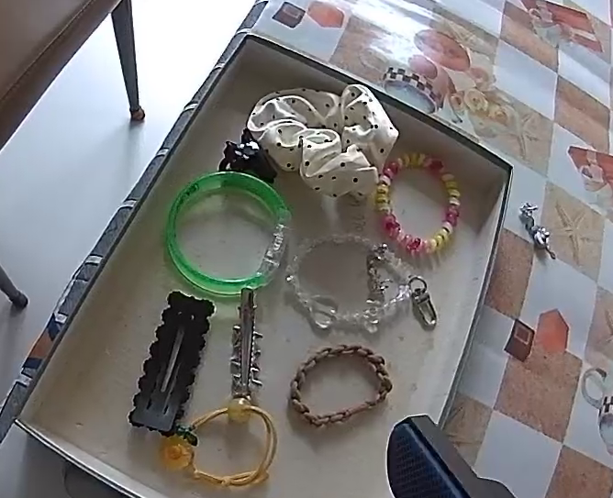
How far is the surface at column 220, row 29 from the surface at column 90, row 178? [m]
0.450 metres.

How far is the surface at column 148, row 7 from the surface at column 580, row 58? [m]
0.941 metres.

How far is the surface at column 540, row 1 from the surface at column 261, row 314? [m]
0.456 metres.

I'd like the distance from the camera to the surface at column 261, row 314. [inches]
13.3 inches.

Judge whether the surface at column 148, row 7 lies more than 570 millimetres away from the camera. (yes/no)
Yes.

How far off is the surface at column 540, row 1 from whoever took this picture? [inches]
20.8 inches.

